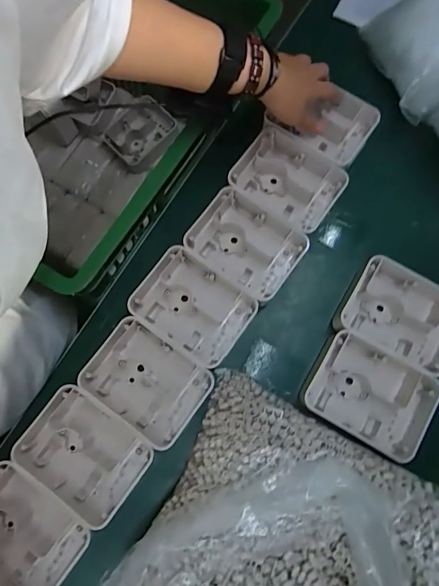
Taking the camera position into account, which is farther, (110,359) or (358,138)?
(358,138)

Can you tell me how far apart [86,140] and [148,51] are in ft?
1.741

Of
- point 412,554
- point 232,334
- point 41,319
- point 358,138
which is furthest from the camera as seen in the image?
point 358,138

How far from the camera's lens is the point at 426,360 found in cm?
46.8

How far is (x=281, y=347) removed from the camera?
0.483m

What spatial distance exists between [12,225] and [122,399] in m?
0.247

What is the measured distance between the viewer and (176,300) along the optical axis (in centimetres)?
48.8

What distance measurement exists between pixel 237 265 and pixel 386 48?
359 millimetres

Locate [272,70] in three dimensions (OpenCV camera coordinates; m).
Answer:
(0.053, -0.222, 0.392)

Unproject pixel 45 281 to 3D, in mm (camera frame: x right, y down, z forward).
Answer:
(-182, -13, 413)

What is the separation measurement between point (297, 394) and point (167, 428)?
0.157 m

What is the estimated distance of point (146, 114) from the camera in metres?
0.795

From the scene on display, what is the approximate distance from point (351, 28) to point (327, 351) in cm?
49.2

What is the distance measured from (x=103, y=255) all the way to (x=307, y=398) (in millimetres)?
275

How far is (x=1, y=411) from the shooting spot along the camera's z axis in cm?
39.1

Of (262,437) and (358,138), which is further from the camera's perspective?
(358,138)

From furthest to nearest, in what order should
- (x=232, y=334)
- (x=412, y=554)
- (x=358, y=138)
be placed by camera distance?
(x=358, y=138), (x=232, y=334), (x=412, y=554)

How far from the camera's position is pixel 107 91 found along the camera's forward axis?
79.9cm

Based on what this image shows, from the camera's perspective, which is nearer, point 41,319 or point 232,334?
point 41,319

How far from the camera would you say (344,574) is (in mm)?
381

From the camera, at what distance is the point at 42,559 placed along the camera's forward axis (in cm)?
42.8

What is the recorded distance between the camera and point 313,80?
452 millimetres

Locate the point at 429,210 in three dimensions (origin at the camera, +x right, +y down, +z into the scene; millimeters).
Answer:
(286, -111, 535)
